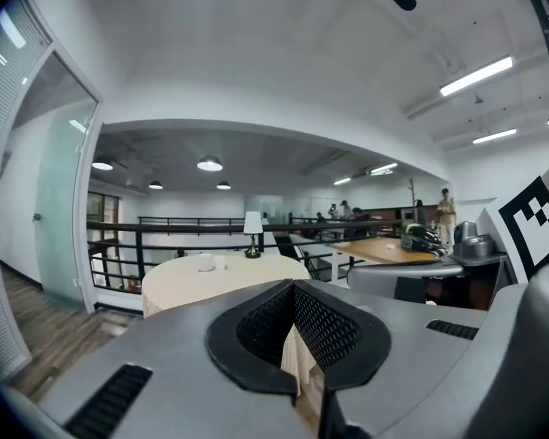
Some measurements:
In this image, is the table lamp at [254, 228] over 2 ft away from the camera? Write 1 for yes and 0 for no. 1
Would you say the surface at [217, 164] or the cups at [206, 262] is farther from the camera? the surface at [217, 164]
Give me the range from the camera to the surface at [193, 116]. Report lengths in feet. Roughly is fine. 4 ft
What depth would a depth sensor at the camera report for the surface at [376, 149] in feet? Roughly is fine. 7 ft
